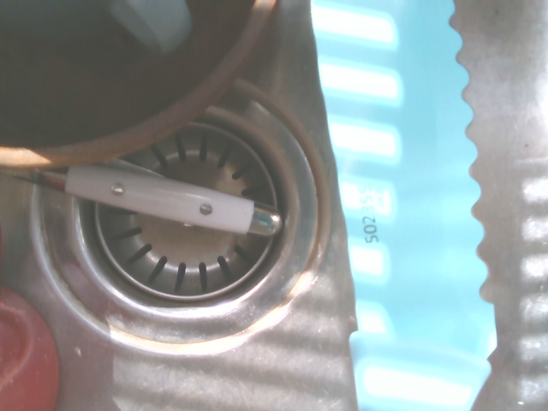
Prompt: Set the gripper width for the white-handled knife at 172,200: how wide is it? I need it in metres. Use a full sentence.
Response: The white-handled knife at 172,200 is approximately 0.017 m in width.

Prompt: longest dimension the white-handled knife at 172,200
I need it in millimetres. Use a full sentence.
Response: At full length, the white-handled knife at 172,200 measures close to 85 mm.

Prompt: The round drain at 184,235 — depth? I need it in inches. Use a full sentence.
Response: From where the picture was taken, the round drain at 184,235 is about 8.7 in away.

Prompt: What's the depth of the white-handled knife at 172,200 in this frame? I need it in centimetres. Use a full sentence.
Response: Relative to the camera, the white-handled knife at 172,200 sits at a depth of 20.3 cm.

